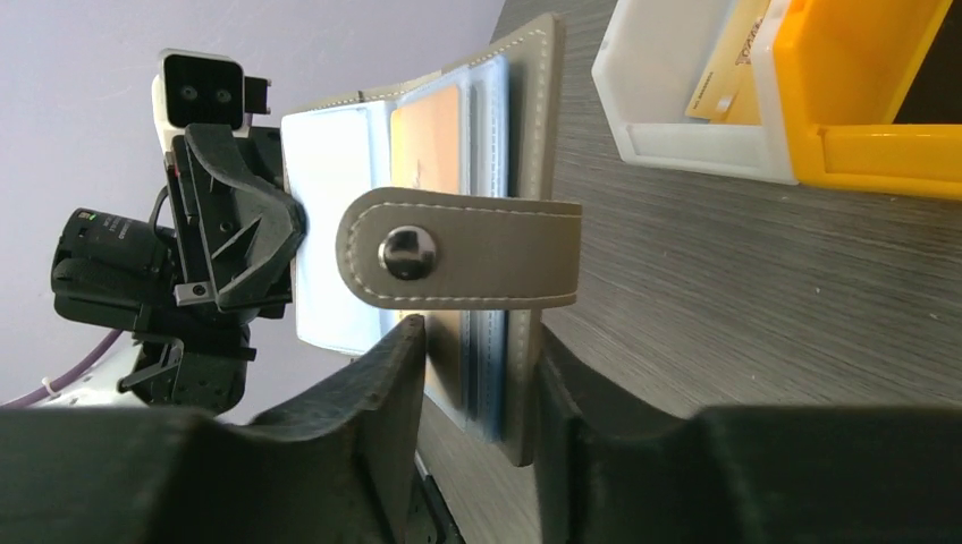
camera to the wallet at [442, 201] distance pls
(in centimeters) No need to be exact.
The wallet at [442, 201] sits about 9cm away.

The white bin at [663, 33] sits on which side of the fingers, left or right?
Right!

What is the remaining forward travel for the fingers to reach the white bin in centimeters? No need to be exact.
Around 22cm to go.

